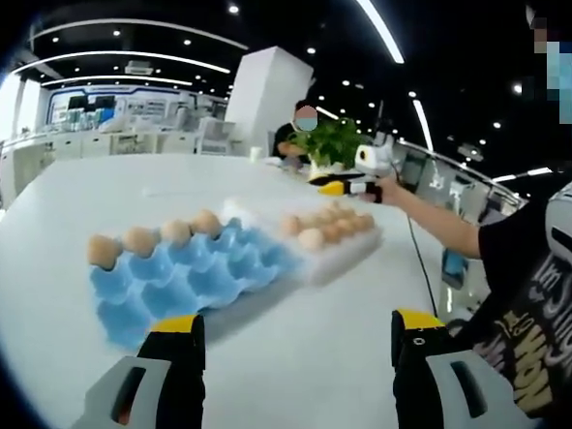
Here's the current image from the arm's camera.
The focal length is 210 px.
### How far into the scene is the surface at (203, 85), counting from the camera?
Roughly 518.5 centimeters.

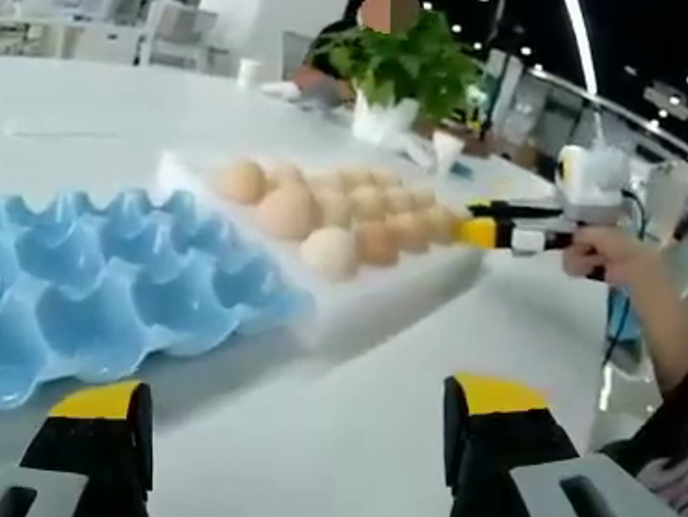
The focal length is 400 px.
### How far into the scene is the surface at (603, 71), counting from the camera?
Roughly 441.0 centimeters.

